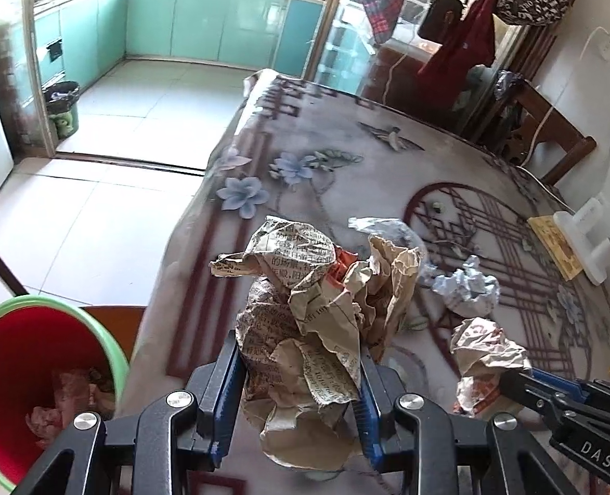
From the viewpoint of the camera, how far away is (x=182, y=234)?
315 mm

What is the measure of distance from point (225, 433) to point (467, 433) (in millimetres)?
64

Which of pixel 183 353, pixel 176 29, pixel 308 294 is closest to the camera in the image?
pixel 308 294

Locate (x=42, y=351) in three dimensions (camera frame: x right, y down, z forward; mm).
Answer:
(-356, 141, 311)

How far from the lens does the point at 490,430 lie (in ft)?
0.201

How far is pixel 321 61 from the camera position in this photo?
40.07 inches

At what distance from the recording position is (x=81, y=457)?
46mm

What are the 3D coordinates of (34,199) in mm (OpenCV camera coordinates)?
(-1244, -234, 1075)

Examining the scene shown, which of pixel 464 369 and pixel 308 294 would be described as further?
pixel 464 369

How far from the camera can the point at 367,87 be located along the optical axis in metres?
1.111

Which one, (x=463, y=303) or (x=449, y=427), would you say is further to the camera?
(x=463, y=303)

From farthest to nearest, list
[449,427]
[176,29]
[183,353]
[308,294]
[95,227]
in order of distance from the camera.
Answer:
[176,29], [95,227], [183,353], [308,294], [449,427]

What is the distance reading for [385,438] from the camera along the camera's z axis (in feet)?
0.217

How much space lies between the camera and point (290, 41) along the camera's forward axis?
6.675 feet

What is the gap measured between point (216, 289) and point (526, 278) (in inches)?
18.10

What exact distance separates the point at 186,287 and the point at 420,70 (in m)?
1.033

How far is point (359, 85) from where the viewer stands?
110.8 centimetres

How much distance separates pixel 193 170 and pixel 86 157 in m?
0.600

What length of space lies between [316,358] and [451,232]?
0.399 m

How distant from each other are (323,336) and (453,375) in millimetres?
266

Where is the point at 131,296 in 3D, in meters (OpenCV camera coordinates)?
(-0.600, 0.169, 0.985)

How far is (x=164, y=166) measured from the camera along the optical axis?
4.607 ft

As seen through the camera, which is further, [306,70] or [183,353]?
[306,70]
